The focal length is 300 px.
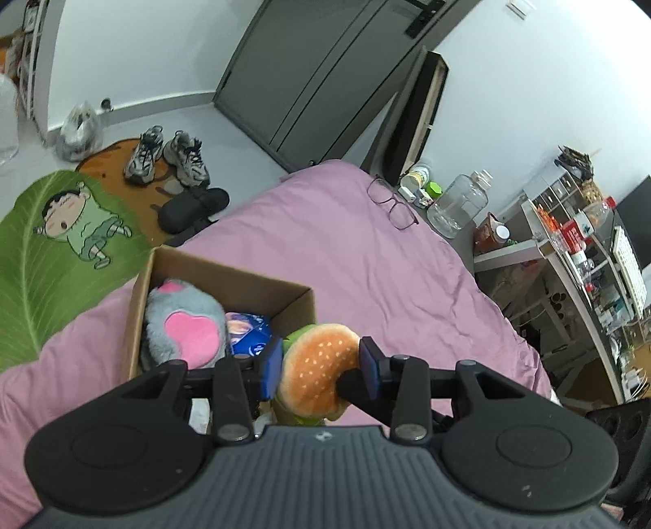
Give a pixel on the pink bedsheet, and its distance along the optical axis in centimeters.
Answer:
(366, 261), 51.8 centimeters

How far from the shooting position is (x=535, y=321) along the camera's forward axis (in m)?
1.14

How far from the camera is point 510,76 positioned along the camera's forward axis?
76.2 centimetres

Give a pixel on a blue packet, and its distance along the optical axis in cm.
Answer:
[248, 334], 29.4 cm

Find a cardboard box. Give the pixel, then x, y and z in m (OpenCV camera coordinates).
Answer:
(228, 271), at (-0.082, 0.000, 0.257)

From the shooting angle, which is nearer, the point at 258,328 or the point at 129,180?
the point at 258,328

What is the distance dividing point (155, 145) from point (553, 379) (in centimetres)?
186.9

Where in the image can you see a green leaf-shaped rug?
[45, 252]

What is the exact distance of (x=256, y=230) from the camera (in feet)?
1.38

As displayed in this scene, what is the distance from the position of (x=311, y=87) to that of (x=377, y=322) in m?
1.12

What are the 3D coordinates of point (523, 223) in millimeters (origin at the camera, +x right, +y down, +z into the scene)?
(714, -170, 903)

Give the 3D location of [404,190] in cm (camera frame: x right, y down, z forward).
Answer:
(24.0, -23.9, 85.2)

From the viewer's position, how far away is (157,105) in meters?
1.07

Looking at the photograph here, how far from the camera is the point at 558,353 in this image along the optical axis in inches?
38.09

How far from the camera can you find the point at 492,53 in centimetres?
75.0

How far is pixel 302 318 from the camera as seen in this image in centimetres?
29.3

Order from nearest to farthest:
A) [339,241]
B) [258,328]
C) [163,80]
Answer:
[258,328] → [339,241] → [163,80]

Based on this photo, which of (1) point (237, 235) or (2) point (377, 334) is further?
(2) point (377, 334)

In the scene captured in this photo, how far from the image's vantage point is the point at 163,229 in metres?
0.85

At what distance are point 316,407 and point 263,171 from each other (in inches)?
51.39

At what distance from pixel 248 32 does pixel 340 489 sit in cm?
163.5

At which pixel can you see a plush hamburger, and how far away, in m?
(315, 370), 0.145 m
